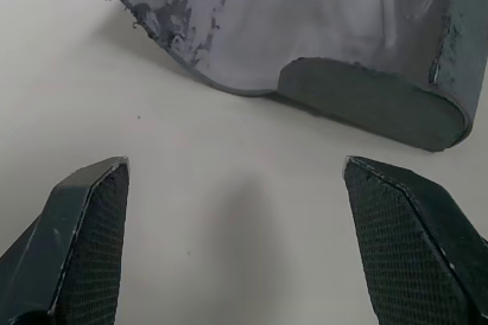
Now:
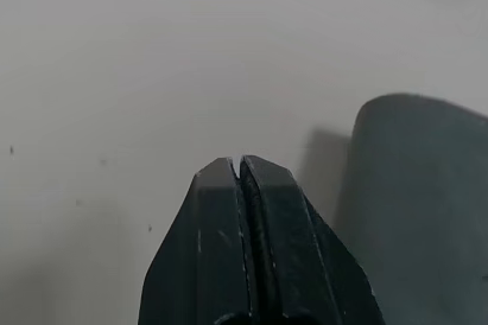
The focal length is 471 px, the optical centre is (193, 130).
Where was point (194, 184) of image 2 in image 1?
on the gripper
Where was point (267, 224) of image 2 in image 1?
on the gripper
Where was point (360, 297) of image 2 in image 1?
on the gripper
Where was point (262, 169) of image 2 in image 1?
on the gripper
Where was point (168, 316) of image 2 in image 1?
on the gripper
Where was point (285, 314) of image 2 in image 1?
on the gripper
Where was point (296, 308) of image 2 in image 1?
on the gripper
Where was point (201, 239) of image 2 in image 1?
on the gripper
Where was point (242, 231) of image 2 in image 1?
on the gripper
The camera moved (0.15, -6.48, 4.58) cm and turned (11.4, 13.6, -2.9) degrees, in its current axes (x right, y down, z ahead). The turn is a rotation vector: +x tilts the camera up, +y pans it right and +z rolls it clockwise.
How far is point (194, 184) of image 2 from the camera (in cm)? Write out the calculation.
Same point in image 1: it moves with the camera, so can't triangulate
Depth by eye ≈ 8.0 cm
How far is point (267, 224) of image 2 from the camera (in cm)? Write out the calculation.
Same point in image 1: it moves with the camera, so can't triangulate
Depth by eye ≈ 6.9 cm
